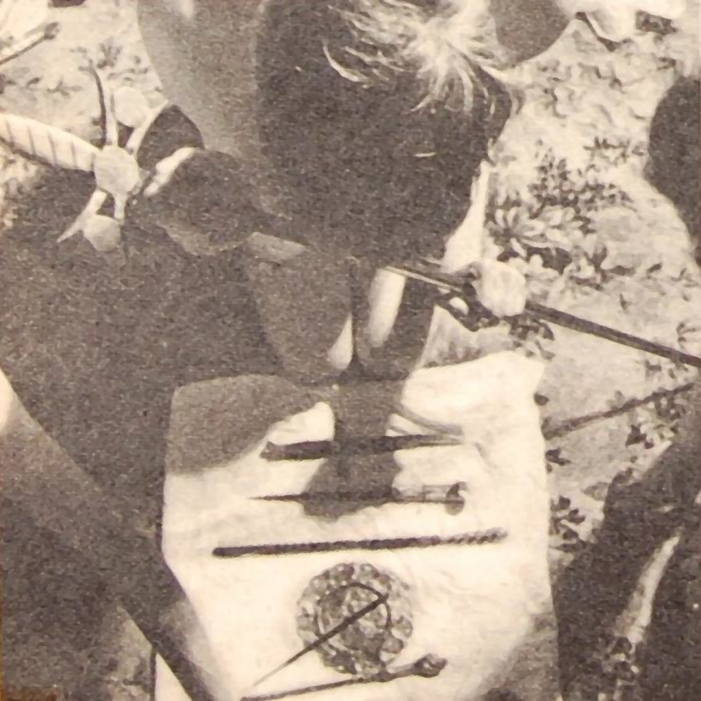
Q: I'd like the distance from the camera to the thin dark stick at column 361, row 545. Answer in centimetres. Roughly is fine. Number only.
A: 133
Q: Tell me the distance from the viewpoint to the diagonal wire at column 327, row 636. Answer in centimetres. Roughly is fine. Number only.
A: 133
Q: depth of the small round ornament at column 361, row 632
Answer in centimetres. Roughly is fine. Number only.
A: 133
Q: what depth is the spot at pixel column 359, row 379 at
Answer in centimetres. Roughly is fine. Number only.
A: 134
Q: How far would I have to move to get from the diagonal wire at column 327, row 636 to the thin dark stick at column 361, row 545 in a straight line (centimetres)? Roughly is fine. Number only.
A: 11
Q: depth from camera for the spot at pixel column 597, row 54
Answer in centimetres. Roughly is fine. Number only.
A: 135
Q: Please tell me the depth of the spot at pixel column 51, row 400 as seen from the camera. Answer in centimetres. Roughly is fine. Number only.
A: 132
Q: i need the depth for the spot at pixel column 680, row 476
Answer in centimetres. Roughly is fine. Number only.
A: 134
